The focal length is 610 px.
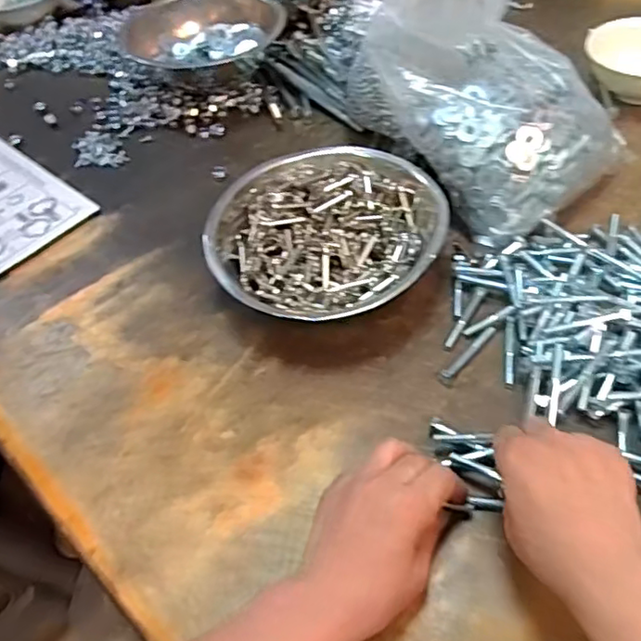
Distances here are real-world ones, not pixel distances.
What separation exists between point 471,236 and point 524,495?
314 millimetres

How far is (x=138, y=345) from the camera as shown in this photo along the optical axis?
57.9 centimetres

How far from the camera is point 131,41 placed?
2.728 ft

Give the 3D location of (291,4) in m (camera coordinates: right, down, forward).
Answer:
(-0.045, -0.502, 0.942)

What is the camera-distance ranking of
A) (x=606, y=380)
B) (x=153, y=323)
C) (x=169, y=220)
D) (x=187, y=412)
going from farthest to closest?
1. (x=169, y=220)
2. (x=153, y=323)
3. (x=187, y=412)
4. (x=606, y=380)

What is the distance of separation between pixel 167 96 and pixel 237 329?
0.427 m

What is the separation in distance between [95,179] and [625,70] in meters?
0.655

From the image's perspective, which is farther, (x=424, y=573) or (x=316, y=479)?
(x=316, y=479)

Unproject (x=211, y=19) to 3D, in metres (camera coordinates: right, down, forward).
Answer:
(-0.153, -0.420, 0.836)

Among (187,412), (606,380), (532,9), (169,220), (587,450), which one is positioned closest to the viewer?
(587,450)

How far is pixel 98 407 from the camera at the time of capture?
21.21 inches

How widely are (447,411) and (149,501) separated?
23.8cm

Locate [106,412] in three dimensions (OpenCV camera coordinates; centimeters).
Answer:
(-18.0, 7.6, 53.5)

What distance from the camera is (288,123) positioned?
2.569 ft

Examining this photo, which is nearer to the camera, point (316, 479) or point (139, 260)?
point (316, 479)

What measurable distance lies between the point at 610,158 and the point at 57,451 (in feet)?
1.952

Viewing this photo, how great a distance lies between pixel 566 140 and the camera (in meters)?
0.560

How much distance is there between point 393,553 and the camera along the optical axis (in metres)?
0.367

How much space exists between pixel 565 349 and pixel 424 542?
0.197 metres

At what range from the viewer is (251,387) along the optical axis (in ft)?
1.744

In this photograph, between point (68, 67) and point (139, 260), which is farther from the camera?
point (68, 67)

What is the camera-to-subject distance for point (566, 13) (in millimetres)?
907

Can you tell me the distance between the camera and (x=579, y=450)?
1.189ft
